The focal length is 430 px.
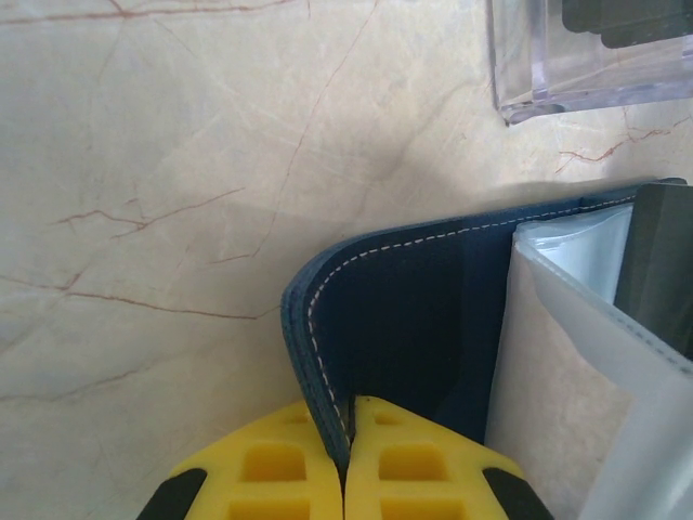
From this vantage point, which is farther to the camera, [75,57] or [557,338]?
[557,338]

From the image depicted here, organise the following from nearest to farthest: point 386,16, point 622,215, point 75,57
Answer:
point 75,57, point 386,16, point 622,215

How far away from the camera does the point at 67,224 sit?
0.060 metres

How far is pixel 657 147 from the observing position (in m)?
0.136

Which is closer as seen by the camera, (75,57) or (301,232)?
(75,57)

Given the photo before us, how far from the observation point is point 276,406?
87 mm

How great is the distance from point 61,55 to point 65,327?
38 millimetres

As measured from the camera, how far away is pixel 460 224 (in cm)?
9.6

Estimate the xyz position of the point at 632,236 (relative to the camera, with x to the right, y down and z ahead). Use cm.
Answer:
(8.0, -0.7, 11.5)

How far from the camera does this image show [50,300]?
2.43 inches

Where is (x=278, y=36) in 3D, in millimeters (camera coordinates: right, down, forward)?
(-10, -36, 68)

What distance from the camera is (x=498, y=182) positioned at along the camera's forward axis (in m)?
0.103

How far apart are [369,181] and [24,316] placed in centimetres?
6.1

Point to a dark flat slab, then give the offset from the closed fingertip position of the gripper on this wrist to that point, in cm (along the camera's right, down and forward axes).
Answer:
(661, 271), offset (8.7, -3.2, 2.2)

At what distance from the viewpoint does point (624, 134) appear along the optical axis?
12.5 centimetres

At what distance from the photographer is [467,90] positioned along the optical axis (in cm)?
9.1

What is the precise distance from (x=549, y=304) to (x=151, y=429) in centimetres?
7.7

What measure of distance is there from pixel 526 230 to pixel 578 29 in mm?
44
